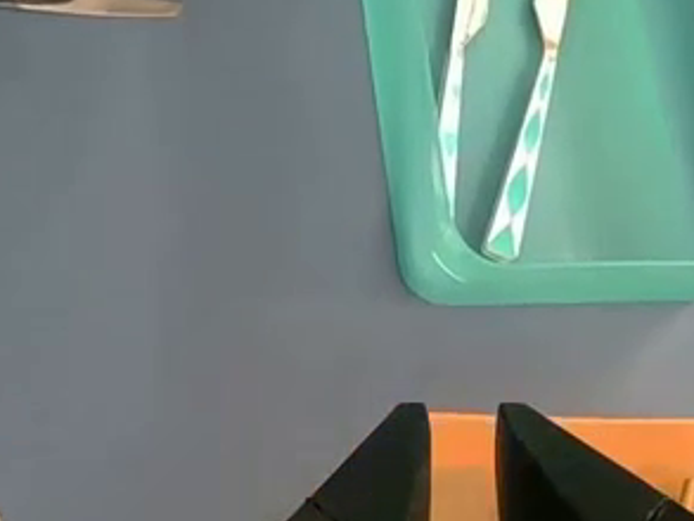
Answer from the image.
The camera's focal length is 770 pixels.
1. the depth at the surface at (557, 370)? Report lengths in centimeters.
33.1 centimeters.
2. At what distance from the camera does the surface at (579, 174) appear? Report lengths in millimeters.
375 millimeters.
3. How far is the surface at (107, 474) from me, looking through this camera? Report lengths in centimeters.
26.6 centimeters.
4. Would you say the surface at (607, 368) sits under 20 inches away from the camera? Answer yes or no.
Yes.
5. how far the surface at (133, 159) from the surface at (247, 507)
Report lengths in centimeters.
14.1 centimeters.
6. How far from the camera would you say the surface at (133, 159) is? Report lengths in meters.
0.313 meters.
